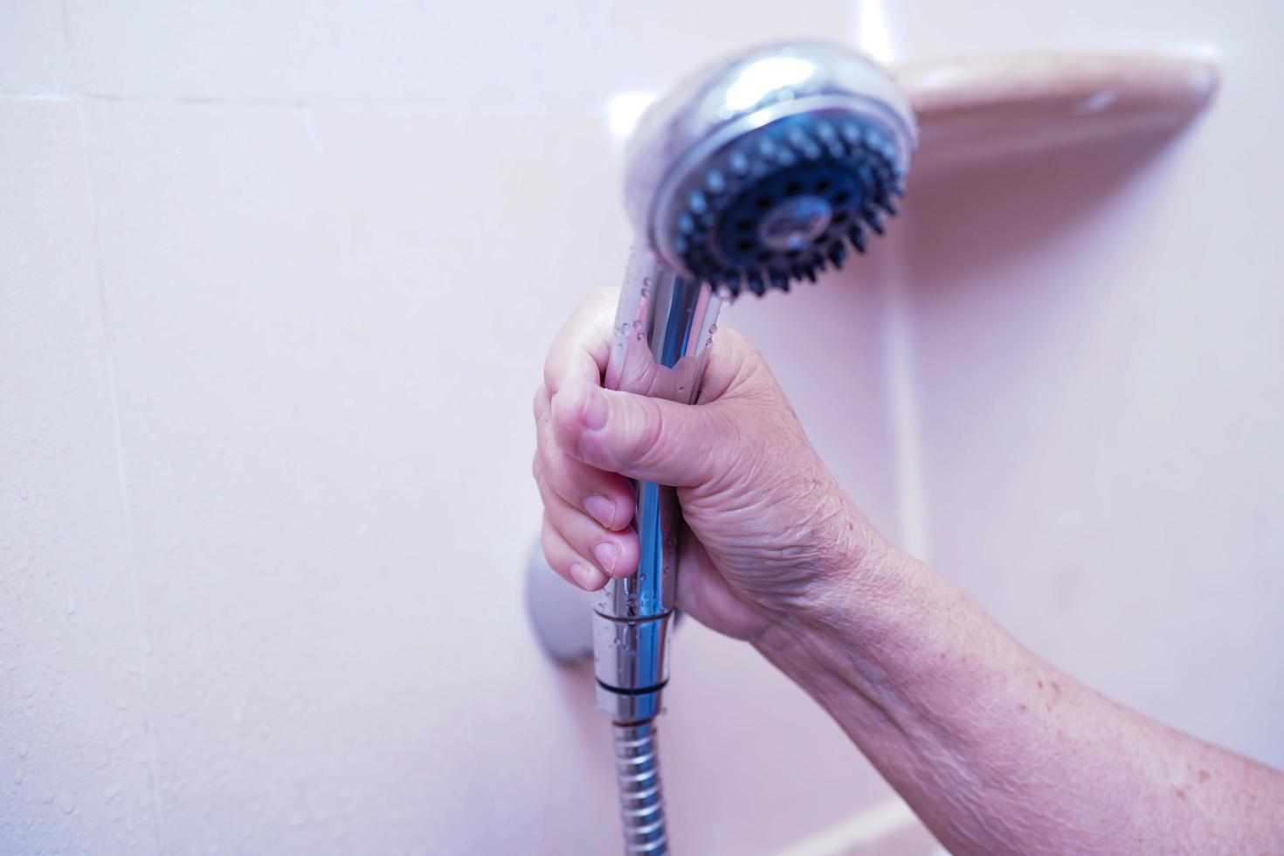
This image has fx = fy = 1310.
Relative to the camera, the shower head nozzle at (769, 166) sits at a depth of 11.6 in.
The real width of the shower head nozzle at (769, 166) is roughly 2.7 in.
